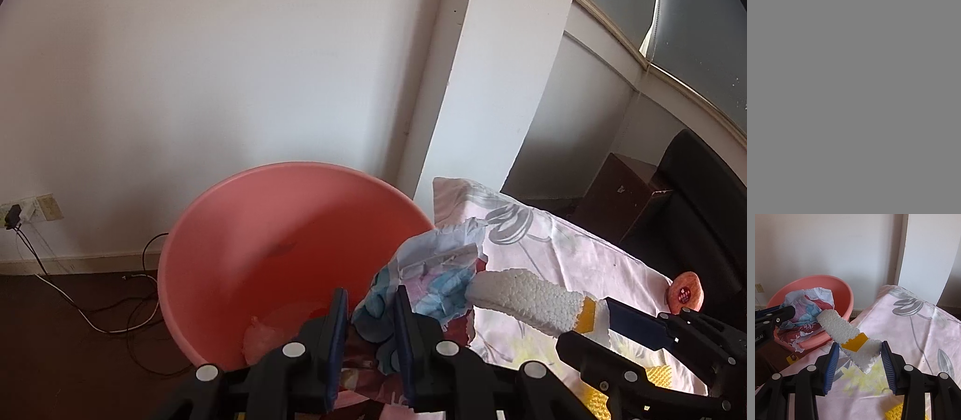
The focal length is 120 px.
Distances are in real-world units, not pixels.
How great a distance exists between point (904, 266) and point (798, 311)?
0.491 meters

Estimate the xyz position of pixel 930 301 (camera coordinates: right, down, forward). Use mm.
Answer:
(412, -87, 611)

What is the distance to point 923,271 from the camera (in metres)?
0.491

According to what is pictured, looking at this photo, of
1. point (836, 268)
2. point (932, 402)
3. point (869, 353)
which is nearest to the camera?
point (932, 402)

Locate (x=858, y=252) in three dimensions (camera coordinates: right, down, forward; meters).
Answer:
(0.004, -0.327, 0.567)

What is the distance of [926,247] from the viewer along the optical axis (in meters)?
0.401

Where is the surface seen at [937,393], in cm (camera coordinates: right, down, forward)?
(5.1, 5.0, 5.6)

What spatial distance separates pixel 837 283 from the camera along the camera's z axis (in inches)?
12.41

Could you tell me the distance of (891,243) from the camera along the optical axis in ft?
1.673

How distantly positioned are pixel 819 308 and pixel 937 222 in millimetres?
544

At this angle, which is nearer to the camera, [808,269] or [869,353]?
[869,353]

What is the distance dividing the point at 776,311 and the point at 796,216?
60.9 centimetres

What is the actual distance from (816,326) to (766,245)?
76.7 cm

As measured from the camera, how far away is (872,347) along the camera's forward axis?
0.381 ft

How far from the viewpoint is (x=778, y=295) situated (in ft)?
0.932

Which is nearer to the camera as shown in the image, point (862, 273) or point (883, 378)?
point (883, 378)

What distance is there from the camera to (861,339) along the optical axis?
0.122m

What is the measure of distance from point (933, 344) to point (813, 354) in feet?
0.776

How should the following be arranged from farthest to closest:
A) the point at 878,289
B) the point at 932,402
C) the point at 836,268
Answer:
the point at 878,289 → the point at 836,268 → the point at 932,402

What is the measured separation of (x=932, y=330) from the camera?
0.240m

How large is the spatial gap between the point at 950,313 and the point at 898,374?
3.944ft

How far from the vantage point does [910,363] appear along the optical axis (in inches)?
7.70

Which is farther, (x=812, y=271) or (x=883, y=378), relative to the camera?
(x=812, y=271)
